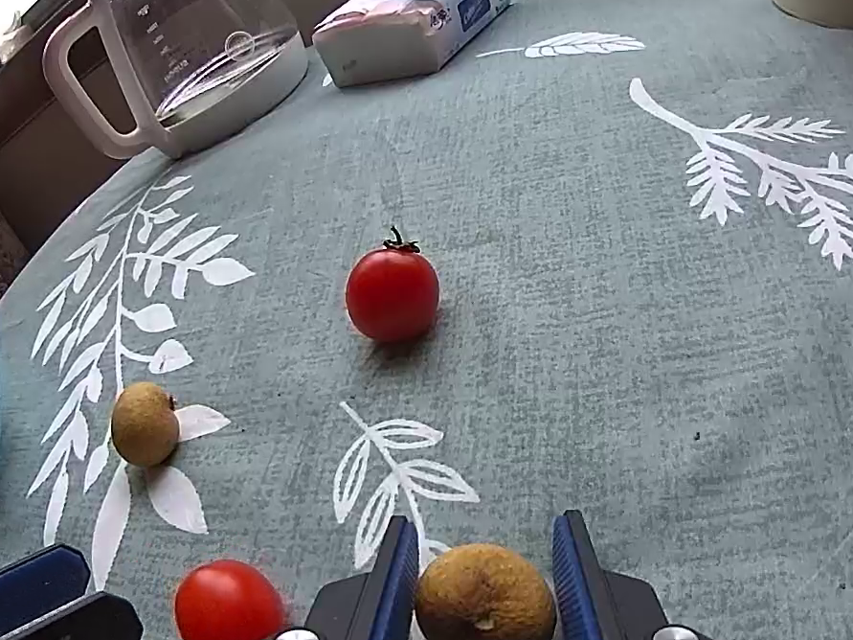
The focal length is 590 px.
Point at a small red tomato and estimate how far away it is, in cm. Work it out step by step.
Pixel: (392, 287)
Edges: (358, 330), (427, 259)
Span in pixels = √((427 − 358)² + (330 − 259)²) = 99 px
Actual span ≈ 3.0 cm
Depth = focal length × actual span ÷ span in pixels = 590 × 3.0 ÷ 99 = 17.9 cm
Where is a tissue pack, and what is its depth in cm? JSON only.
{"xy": [402, 29], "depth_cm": 31.2}
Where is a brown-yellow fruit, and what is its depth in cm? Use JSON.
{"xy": [482, 604], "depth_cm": 10.7}
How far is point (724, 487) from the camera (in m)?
0.121
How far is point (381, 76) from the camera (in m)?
0.347
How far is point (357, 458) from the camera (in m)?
0.159
